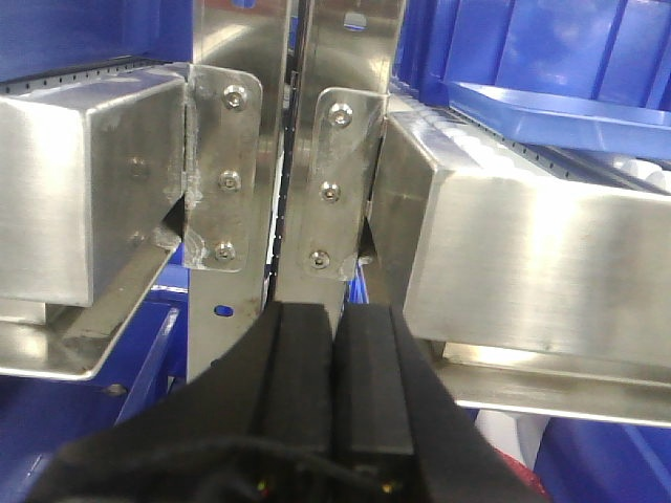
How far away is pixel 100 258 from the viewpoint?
0.584 feet

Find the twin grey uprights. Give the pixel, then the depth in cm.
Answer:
(301, 157), 30.1 cm

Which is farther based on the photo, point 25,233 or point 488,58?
point 488,58

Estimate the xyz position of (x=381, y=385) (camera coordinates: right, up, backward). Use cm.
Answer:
(0.9, -2.5, -8.1)

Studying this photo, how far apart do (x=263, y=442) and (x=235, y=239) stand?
0.242 m

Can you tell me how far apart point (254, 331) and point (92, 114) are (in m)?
0.106

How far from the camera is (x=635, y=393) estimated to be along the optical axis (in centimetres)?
25.5

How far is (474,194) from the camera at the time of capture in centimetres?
18.0

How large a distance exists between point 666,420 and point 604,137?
9.74 inches

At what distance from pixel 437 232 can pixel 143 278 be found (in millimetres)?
189

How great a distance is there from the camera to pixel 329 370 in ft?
0.289

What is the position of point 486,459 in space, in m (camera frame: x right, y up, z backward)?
(0.021, -0.030, -0.067)

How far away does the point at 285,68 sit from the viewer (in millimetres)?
305

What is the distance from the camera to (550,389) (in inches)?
9.93

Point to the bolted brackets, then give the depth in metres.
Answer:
[222,173], 0.295 metres

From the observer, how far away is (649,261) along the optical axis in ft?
0.624

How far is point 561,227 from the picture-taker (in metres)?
0.182

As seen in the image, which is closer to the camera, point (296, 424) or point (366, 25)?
point (296, 424)

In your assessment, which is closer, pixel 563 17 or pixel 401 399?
pixel 401 399
